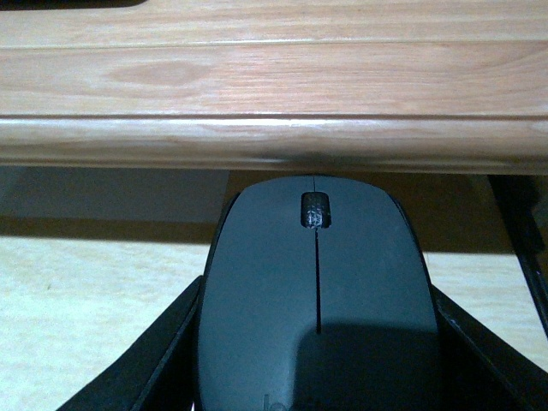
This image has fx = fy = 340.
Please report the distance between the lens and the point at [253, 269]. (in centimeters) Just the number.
8.4
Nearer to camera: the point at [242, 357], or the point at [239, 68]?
point at [242, 357]
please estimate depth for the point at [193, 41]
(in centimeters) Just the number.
13.3
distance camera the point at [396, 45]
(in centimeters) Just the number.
12.1
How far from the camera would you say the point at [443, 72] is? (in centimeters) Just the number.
11.1
